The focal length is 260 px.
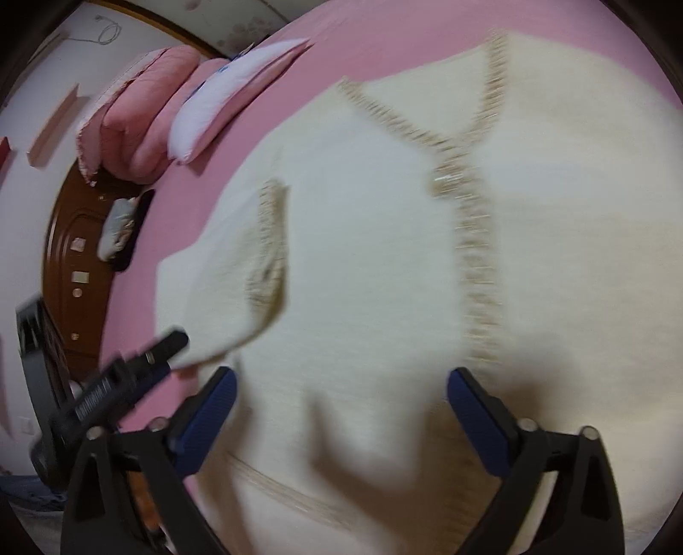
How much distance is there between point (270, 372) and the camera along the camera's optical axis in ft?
0.633

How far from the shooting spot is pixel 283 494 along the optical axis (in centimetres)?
16.1

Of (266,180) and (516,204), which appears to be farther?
(266,180)

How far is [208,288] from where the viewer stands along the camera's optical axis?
262mm

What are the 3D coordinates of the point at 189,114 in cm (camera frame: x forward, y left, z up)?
(41.6, 35.0, 40.8)

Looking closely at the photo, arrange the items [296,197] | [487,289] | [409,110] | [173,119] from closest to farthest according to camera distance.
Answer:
[487,289] < [409,110] < [296,197] < [173,119]

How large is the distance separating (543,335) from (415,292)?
0.244 ft

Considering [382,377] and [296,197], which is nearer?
[382,377]

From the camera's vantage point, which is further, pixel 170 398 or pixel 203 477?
pixel 170 398

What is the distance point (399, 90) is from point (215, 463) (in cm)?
42.5

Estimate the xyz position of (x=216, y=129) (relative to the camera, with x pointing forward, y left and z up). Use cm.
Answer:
(43.4, 27.3, 35.2)

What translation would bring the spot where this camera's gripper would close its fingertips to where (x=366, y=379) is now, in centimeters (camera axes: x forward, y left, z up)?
(1.8, -1.2, -1.4)

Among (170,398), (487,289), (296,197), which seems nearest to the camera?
(487,289)

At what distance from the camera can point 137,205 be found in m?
0.771

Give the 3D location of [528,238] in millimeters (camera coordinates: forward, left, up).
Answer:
(111, -98, 29)

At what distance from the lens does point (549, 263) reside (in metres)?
0.102

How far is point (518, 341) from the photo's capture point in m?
0.105

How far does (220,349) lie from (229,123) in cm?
51.9

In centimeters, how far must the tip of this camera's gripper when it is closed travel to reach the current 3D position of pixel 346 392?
3.4

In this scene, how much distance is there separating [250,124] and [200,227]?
212 millimetres

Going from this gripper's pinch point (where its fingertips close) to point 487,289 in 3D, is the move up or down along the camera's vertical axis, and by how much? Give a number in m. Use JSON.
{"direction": "up", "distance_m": 0.039}

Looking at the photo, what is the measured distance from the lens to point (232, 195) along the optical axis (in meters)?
0.304

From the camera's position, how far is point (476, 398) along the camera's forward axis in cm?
8.4

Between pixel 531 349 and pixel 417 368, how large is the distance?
0.062 m

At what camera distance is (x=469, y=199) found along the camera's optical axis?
0.134 metres

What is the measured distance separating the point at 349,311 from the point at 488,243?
0.093 m

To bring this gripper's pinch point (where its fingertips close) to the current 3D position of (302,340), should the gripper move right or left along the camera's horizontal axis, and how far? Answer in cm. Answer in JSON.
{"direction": "left", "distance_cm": 3.0}
